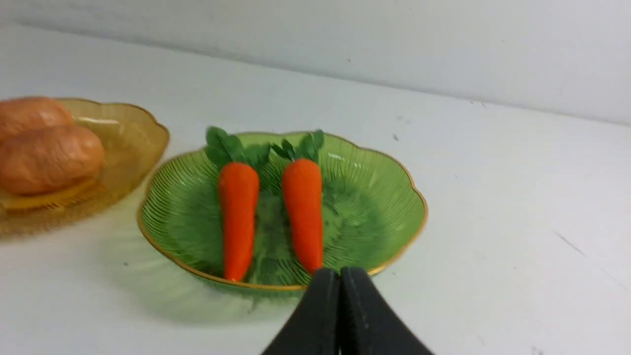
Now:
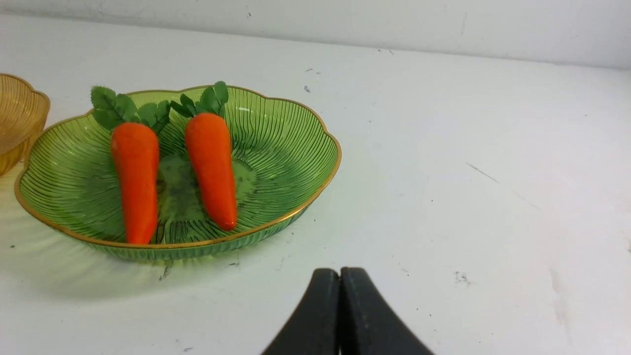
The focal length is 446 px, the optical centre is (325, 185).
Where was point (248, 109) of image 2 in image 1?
[340, 156]
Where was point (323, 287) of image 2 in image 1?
on the gripper
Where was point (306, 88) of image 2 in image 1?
[395, 137]
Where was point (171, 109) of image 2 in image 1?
[271, 150]
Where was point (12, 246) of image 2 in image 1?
[125, 264]
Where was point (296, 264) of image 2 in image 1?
hidden
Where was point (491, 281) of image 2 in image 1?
out of view
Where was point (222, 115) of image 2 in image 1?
[316, 160]
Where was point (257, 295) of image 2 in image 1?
hidden
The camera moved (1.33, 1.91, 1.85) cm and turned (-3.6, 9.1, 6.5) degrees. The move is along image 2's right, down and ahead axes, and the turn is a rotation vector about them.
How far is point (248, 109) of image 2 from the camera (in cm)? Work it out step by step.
Same point in image 1: (340, 156)
Lens distortion: small
Corrected for the turn = (340, 156) rotated by (3.6, -9.1, -6.5) degrees = (264, 130)
Parallax in y = 130 − 109 = 21 px
Pixels from centre = 130 − 185 = -55 px
Depth = (focal length × move down − pixels from centre × move ahead) / parallax = (446 × 1.91 − (-55) × 1.85) / 21 = (851.86 − (-101.75)) / 21 = 953.61 / 21 = 45.4 cm
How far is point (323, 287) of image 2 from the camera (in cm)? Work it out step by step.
Same point in image 1: it moves with the camera, so can't triangulate
Depth by eye ≈ 10.2 cm
